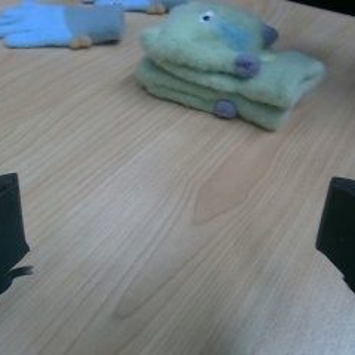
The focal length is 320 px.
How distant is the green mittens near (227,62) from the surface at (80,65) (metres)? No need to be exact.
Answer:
Close to 0.13 metres.
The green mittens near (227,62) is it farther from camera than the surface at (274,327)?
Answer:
Yes.
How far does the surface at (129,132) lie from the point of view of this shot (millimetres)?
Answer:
It's about 206 millimetres away.
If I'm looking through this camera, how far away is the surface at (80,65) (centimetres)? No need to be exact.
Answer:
The surface at (80,65) sits about 26 centimetres away.
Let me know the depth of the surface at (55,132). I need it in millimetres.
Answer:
I'd estimate 198 millimetres.
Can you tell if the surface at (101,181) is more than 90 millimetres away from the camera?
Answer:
Yes.
